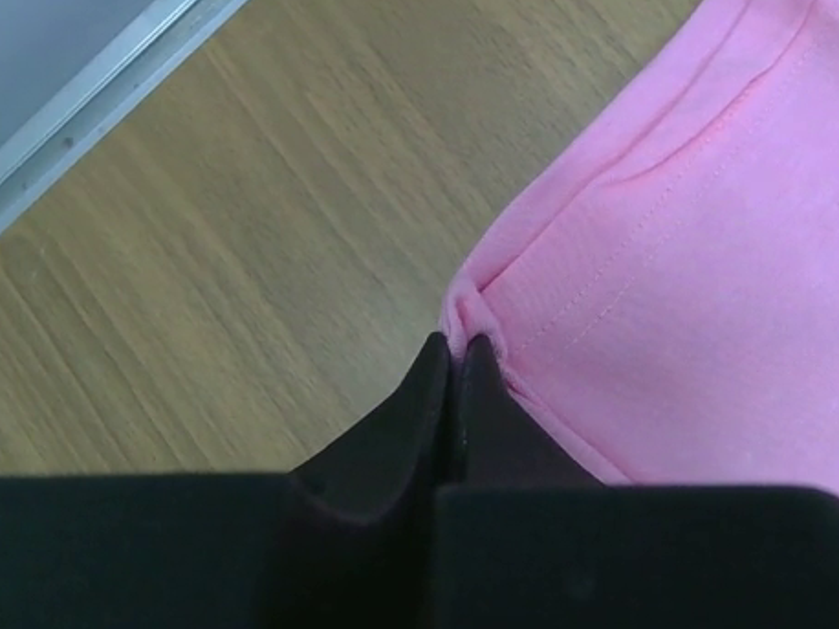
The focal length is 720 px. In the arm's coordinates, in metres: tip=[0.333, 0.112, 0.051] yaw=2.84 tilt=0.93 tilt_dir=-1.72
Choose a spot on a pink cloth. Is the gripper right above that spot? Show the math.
Pink cloth: at (788, 272)
Going straight down, the gripper lands at: (494, 342)
Gap right in the picture ≈ 0.071 m
Gap up in the picture ≈ 0.017 m
Picture right, in the arm's axes = (cos(yaw), sin(yaw)) = (cos(2.84), sin(2.84)) = (-0.955, 0.297)
Picture up, in the arm's axes = (-sin(yaw), cos(yaw)) = (-0.297, -0.955)
Move = gap right * picture right + gap up * picture up = 0.071 * (-0.955, 0.297) + 0.017 * (-0.297, -0.955) = (-0.073, 0.005) m
Goal = tip + move = (0.333, 0.112) + (-0.073, 0.005) = (0.260, 0.117) m
Distance to move = sqrt((-0.073)^2 + 0.005^2) = 0.073 m
Lined up (within 0.02 m)? 0.073 >= 0.02, so no
